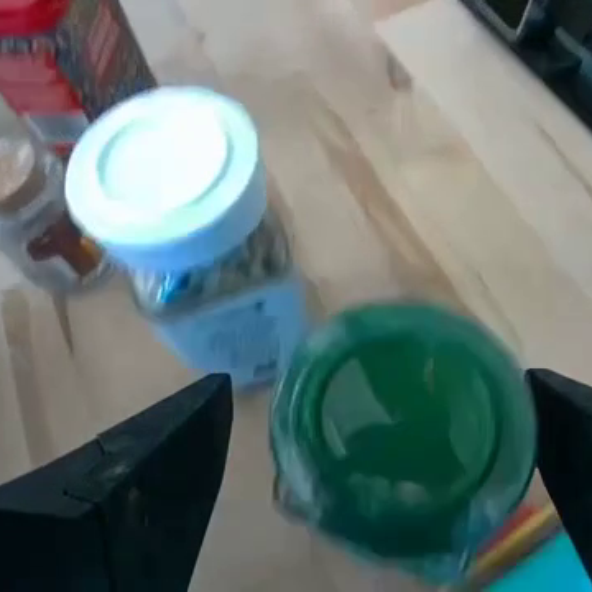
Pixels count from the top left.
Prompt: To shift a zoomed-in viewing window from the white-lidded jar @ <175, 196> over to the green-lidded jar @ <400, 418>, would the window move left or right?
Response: right

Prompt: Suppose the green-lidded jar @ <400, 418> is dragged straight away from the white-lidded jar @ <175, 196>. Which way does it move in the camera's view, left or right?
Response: right

